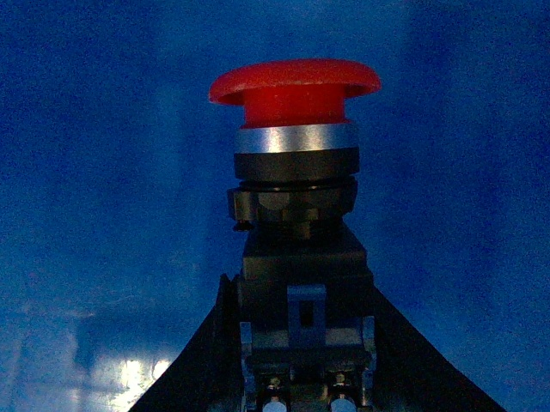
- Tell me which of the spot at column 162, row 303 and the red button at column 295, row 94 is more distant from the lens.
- the spot at column 162, row 303
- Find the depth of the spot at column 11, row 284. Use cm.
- 12.8cm
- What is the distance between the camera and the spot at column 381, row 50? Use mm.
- 145mm
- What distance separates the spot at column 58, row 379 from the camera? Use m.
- 0.125m
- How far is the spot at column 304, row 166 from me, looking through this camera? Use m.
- 0.074m
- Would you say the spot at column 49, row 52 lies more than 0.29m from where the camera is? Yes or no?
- no
